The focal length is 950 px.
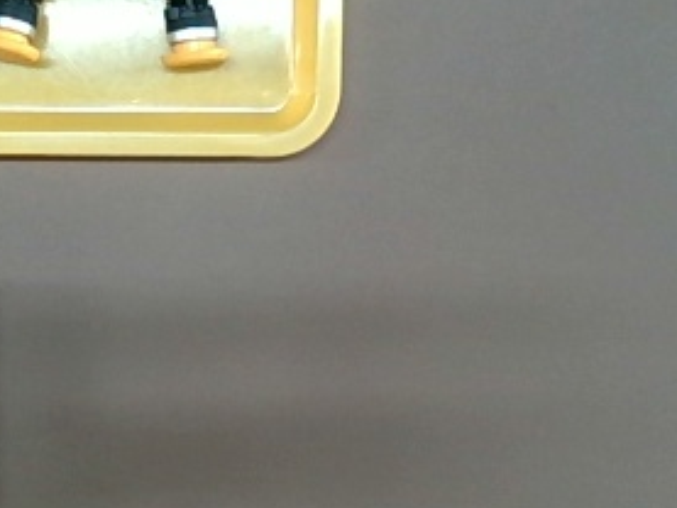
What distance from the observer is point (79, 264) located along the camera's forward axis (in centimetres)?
54.8

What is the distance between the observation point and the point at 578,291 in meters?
0.600

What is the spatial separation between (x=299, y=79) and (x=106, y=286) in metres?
0.167

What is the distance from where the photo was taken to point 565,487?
615 mm

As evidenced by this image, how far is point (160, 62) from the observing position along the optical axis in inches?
21.34

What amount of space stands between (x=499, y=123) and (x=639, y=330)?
0.154 meters

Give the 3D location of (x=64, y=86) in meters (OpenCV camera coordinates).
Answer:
(-0.160, -0.098, 0.535)

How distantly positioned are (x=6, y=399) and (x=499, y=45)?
1.186 ft

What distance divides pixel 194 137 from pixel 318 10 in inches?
3.89

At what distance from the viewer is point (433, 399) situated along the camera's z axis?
59.4 cm

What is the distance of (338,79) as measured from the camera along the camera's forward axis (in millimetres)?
535

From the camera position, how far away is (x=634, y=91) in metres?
0.590

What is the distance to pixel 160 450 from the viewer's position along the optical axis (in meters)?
0.570

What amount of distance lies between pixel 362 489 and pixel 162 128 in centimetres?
25.3

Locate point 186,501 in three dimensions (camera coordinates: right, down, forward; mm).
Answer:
(-94, 153, 577)

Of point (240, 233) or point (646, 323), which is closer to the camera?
point (240, 233)

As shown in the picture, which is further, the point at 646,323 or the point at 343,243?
the point at 646,323

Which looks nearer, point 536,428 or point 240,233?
point 240,233

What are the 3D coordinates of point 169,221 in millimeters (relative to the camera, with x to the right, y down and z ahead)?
(-101, -20, 554)

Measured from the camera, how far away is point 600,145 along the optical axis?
23.26 inches

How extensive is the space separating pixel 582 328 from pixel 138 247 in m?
0.274
